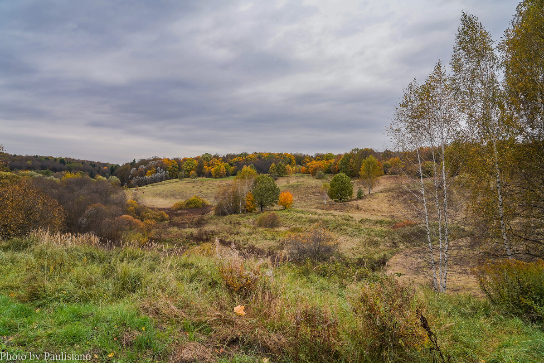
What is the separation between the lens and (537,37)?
797 centimetres

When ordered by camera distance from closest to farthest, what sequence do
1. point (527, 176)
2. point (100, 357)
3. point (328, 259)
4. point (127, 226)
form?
point (100, 357)
point (527, 176)
point (328, 259)
point (127, 226)

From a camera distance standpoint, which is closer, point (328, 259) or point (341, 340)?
point (341, 340)

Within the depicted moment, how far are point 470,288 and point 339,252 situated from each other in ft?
26.8

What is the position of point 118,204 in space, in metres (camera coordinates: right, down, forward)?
(-21.27, 3.20, 32.03)

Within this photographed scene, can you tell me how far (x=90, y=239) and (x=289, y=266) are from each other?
24.8 feet

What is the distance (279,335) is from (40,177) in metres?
45.5

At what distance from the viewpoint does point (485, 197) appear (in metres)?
9.60

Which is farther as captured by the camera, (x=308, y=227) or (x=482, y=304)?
(x=308, y=227)

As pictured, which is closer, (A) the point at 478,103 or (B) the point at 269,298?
(B) the point at 269,298

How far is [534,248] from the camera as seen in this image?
8797 millimetres

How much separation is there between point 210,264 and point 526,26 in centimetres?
1338

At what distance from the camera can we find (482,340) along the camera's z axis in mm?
3316

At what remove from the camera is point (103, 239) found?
17219 millimetres

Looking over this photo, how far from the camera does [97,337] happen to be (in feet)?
9.72

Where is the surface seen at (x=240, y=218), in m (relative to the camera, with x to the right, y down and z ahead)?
(-5.24, 6.11, 38.56)

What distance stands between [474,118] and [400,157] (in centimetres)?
320

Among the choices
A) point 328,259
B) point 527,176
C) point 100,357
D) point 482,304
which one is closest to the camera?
point 100,357

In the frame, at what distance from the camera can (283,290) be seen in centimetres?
445

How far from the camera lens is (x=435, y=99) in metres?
10.1

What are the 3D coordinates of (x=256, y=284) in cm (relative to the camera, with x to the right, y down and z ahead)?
(-30, 198, 443)

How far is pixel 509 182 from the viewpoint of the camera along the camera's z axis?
30.0 ft

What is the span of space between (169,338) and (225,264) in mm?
1883
